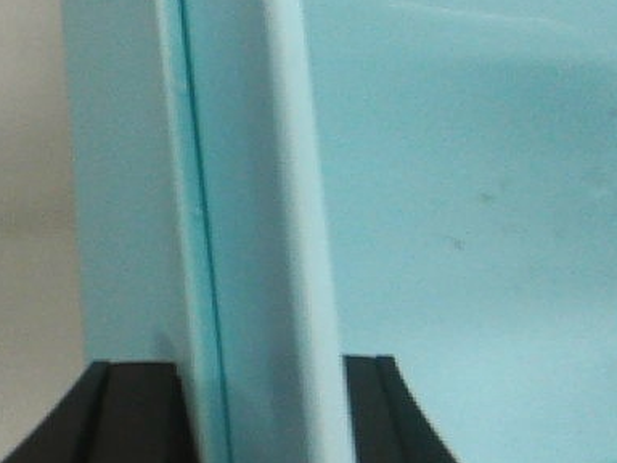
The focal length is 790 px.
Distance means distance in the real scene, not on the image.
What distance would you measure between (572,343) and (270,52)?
171 millimetres

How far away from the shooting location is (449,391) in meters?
0.218

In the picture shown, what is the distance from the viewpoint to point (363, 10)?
22.2cm

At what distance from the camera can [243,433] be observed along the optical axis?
0.093 meters

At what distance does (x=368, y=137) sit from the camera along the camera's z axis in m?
0.215

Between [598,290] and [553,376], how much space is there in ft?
0.104

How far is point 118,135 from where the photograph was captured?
5.72 inches

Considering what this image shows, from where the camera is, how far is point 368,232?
0.692ft

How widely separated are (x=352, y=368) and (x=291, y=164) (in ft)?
0.087

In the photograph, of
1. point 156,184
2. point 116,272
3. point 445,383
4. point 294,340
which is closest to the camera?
point 294,340

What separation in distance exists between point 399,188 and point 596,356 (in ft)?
0.250

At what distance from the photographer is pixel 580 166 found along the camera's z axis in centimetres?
24.5

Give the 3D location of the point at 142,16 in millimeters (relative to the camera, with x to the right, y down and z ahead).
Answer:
(-26, -34, 121)

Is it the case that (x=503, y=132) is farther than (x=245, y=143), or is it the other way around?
(x=503, y=132)

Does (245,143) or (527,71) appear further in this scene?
(527,71)

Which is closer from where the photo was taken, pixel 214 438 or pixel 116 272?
pixel 214 438

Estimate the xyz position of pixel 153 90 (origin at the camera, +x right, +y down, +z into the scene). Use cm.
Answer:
(-2.3, -2.1, 11.6)

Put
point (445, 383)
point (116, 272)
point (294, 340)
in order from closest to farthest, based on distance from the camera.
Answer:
point (294, 340) → point (116, 272) → point (445, 383)

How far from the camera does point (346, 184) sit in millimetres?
209

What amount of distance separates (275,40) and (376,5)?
14.2 centimetres

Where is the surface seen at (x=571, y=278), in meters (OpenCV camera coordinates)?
(0.074, 0.013, 0.239)

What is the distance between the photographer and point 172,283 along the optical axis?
109 millimetres
